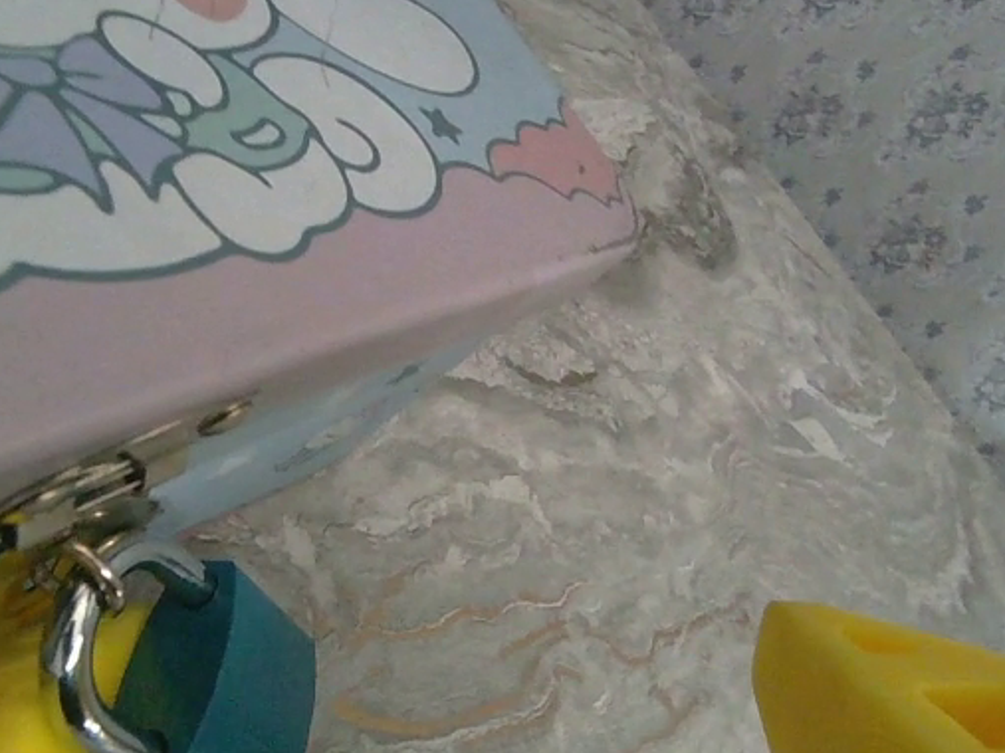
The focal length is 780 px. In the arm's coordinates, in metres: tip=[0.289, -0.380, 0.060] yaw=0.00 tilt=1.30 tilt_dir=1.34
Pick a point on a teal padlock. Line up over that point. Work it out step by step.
Teal padlock: at (215, 702)
Going straight down, the gripper lands at: (284, 738)
Gap right in the image: about -0.028 m
Gap up in the image: about -0.012 m (as if seen from straight overhead; perspective puts the point's pixel above the landing spot)
Image right, in the arm's axes = (cos(yaw), sin(yaw)) = (cos(0.00), sin(0.00)) = (1.000, 0.000)
Image up, in the arm's axes = (-sin(yaw), cos(yaw)) = (0.000, 1.000)
Move = gap right * image right + gap up * image up = -0.028 * (1.000, 0.000) + (-0.012) * (0.000, 1.000) = (-0.028, -0.012) m
New position = tip + move = (0.289, -0.380) + (-0.028, -0.012) = (0.261, -0.392) m
Length of the move = sqrt((-0.028)^2 + (-0.012)^2) = 0.030 m
Lined up already (within 0.02 m)? 0.030 >= 0.02, so no
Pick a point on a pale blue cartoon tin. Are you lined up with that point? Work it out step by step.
Pale blue cartoon tin: at (165, 215)
Going straight down, the gripper lands at: (284, 738)
Gap right in the image: about -0.053 m
Gap up in the image: about 0.006 m
Image right, in the arm's axes = (cos(yaw), sin(yaw)) = (cos(0.00), sin(0.00)) = (1.000, 0.000)
Image up, in the arm's axes = (-sin(yaw), cos(yaw)) = (0.000, 1.000)
Move = gap right * image right + gap up * image up = -0.053 * (1.000, 0.000) + 0.006 * (0.000, 1.000) = (-0.053, 0.006) m
New position = tip + move = (0.289, -0.380) + (-0.053, 0.006) = (0.236, -0.374) m
Length of the move = sqrt((-0.053)^2 + 0.006^2) = 0.053 m
Lined up (within 0.02 m)? 0.053 >= 0.02, so no
